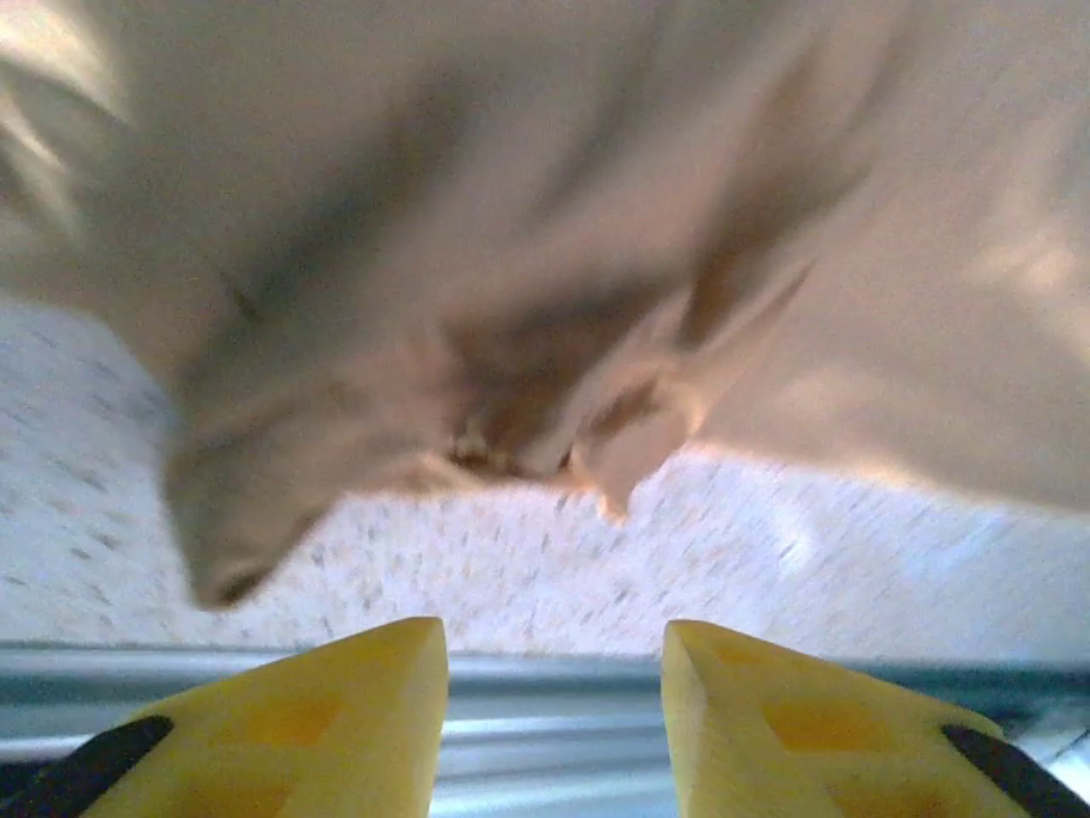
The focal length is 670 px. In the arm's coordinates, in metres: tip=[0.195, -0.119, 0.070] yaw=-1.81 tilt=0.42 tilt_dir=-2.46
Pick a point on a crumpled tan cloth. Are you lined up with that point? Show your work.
Crumpled tan cloth: pixel (596, 256)
Spot straight below the gripper: (454, 382)
Offset right in the picture ≈ 0.032 m
Offset up in the picture ≈ 0.022 m
Picture right, in the arm's axes = (cos(yaw), sin(yaw)) = (cos(-1.81), sin(-1.81)) = (-0.237, -0.972)
Picture up, in the arm's axes = (-sin(yaw), cos(yaw)) = (0.972, -0.237)
Move = offset right × picture right + offset up × picture up = 0.032 × (-0.237, -0.972) + 0.022 × (0.972, -0.237) = (0.014, -0.036) m
Goal = tip + move = (0.195, -0.119) + (0.014, -0.036) = (0.209, -0.155) m
Distance to move = √(0.014² + (-0.036)²) = 0.039 m
Lined up (within 0.02 m)? 0.039 ≥ 0.02, so no
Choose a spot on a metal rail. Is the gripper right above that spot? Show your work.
Metal rail: pixel (68, 682)
Spot straight below the gripper: (454, 382)
Offset right in the picture ≈ -0.105 m
Offset up in the picture ≈ -0.071 m
Picture right, in the arm's axes = (cos(yaw), sin(yaw)) = (cos(-1.81), sin(-1.81)) = (-0.237, -0.972)
Picture up, in the arm's axes = (-sin(yaw), cos(yaw)) = (0.972, -0.237)
Move = offset right × picture right + offset up × picture up = -0.105 × (-0.237, -0.972) + (-0.071) × (0.972, -0.237) = (-0.044, 0.119) m
Goal = tip + move = (0.195, -0.119) + (-0.044, 0.119) = (0.151, 0.000) m
Distance to move = √((-0.044)² + 0.119²) = 0.127 m
Lined up (within 0.02 m)? 0.127 ≥ 0.02, so no
